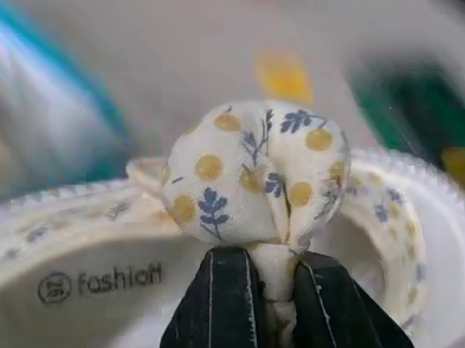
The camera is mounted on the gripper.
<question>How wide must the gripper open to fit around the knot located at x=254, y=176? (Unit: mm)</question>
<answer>37 millimetres</answer>
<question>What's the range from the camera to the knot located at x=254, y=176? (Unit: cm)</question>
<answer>9.3 centimetres</answer>
